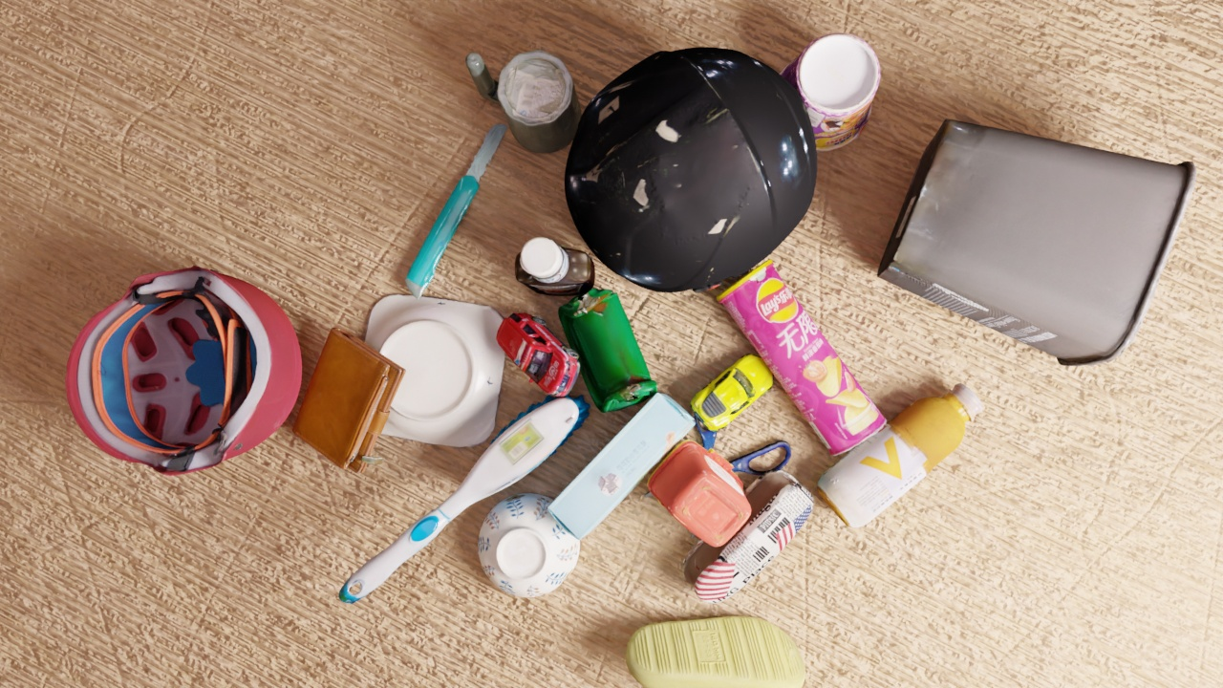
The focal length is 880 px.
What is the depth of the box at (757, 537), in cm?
92.8
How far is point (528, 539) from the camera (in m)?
0.921
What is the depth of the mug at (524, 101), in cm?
93.9
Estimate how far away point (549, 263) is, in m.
0.866
